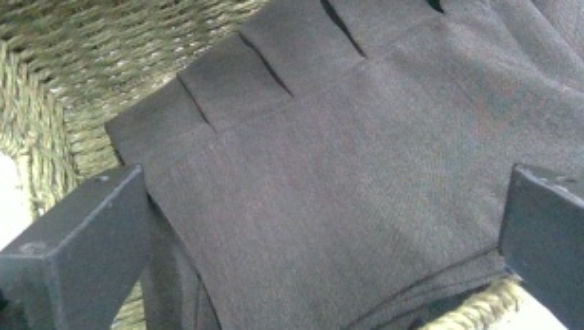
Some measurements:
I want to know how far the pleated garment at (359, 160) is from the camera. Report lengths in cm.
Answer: Approx. 18.5 cm
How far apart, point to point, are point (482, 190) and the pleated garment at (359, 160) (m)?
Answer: Approx. 0.052 m
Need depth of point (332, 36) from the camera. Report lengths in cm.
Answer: Approx. 24.7 cm
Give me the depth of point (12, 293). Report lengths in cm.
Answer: Approx. 6.4 cm
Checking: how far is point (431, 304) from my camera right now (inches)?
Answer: Approx. 5.4 in
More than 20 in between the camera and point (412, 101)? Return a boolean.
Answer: False
